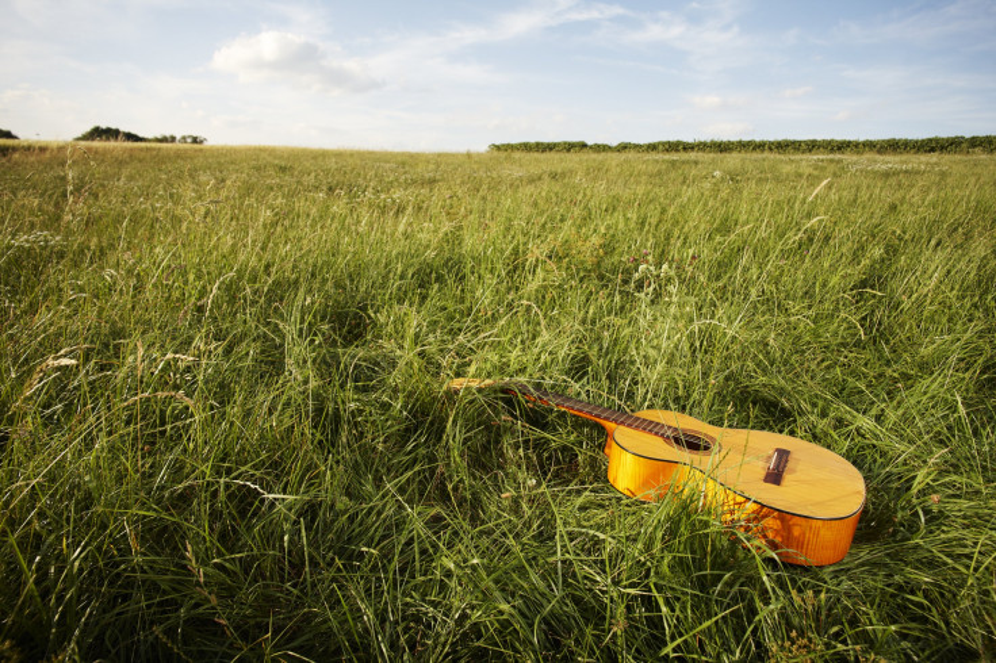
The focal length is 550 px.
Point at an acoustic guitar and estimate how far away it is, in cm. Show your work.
Position in the image: (730, 472)
Edge pixels: (458, 379), (855, 521)
Span in pixels = √((855 − 458)² + (521 − 379)²) = 422 px
True span ≈ 88.0 cm
Distance from the camera = focal length × true span / span in pixels = 550 × 88.0 / 422 = 114.7 cm
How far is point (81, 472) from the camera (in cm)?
96.5
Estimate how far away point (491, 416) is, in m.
1.400
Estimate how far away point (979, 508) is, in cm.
110.2
